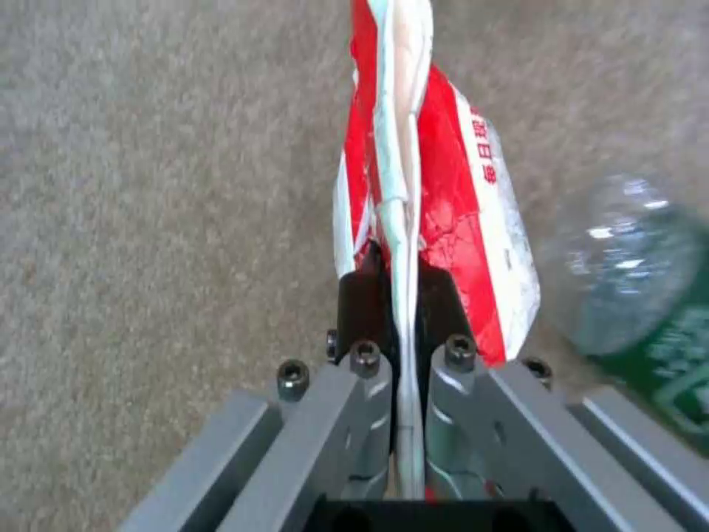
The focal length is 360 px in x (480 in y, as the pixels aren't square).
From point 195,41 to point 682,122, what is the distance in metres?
0.308

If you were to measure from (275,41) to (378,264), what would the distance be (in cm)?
16.5

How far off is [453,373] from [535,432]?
0.025 meters

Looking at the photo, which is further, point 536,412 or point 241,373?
point 241,373

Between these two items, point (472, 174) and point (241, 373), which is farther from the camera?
point (241, 373)

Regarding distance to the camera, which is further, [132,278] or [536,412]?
[132,278]

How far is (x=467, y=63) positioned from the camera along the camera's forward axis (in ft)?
0.755

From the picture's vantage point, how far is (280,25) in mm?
236

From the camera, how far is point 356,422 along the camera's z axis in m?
0.081

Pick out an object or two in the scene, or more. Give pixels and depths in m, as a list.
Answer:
- bottle (643, 295): 0.136 m

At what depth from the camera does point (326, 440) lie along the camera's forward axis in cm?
6.7

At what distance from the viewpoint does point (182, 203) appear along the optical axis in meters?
0.210

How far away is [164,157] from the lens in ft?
0.710

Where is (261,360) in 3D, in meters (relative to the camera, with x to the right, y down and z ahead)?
(-0.049, 0.037, 0.190)

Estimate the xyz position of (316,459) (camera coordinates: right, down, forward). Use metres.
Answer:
(-0.007, 0.025, 0.063)

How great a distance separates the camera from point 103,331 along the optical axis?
19.4 centimetres

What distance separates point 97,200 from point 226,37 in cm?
11.0

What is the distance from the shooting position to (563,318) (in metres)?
0.171
